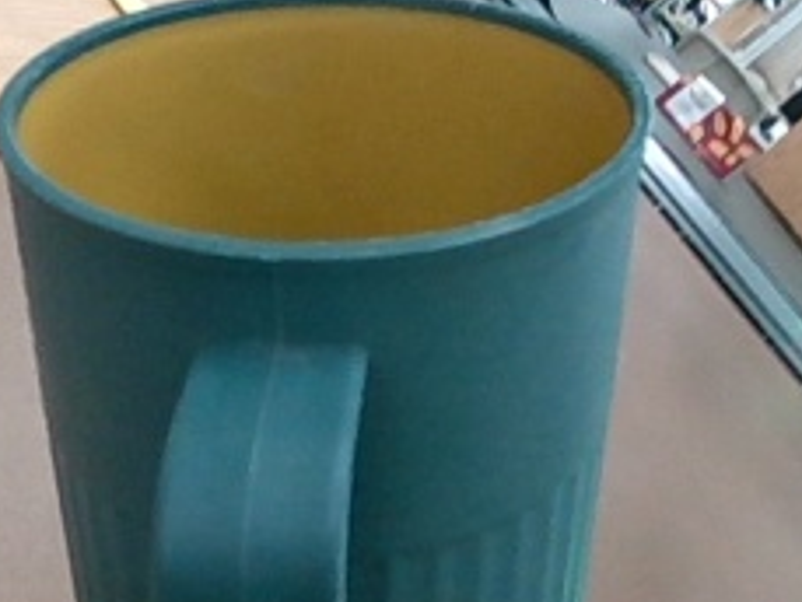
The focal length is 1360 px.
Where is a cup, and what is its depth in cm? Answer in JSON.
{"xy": [422, 274], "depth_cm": 12.9}
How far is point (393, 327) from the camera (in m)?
0.13
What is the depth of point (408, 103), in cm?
19.8
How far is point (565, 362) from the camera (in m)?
0.14
